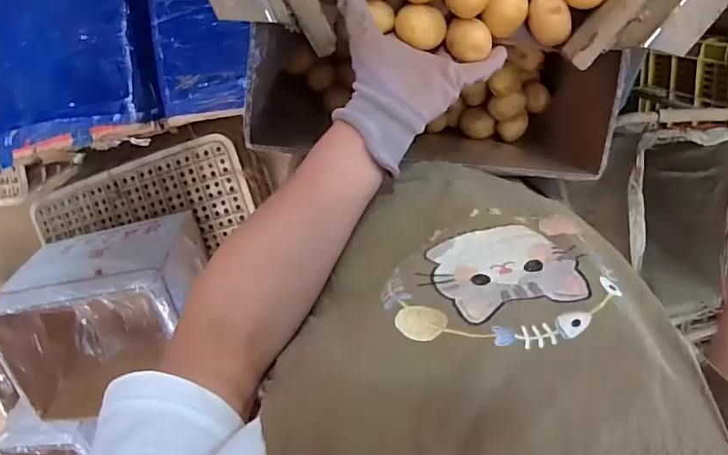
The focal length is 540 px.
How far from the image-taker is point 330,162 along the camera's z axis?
377 millimetres

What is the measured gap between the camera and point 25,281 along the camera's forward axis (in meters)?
0.83

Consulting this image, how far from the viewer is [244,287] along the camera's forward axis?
339 millimetres

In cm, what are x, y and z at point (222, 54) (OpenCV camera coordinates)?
(-22.6, -26.0, 77.8)

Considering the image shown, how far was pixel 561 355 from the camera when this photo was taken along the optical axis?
0.776 ft

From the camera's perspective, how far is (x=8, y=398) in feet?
4.03

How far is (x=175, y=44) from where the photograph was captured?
79.1 centimetres

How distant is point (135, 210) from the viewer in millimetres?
1061

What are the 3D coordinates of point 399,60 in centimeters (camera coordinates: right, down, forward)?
(2.5, -13.2, 40.9)

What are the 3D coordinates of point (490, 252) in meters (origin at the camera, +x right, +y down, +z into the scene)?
(0.076, 0.015, 0.316)

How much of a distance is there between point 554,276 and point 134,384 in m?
0.24

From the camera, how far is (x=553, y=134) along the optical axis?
0.69 m

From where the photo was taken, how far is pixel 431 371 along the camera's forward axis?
241 mm
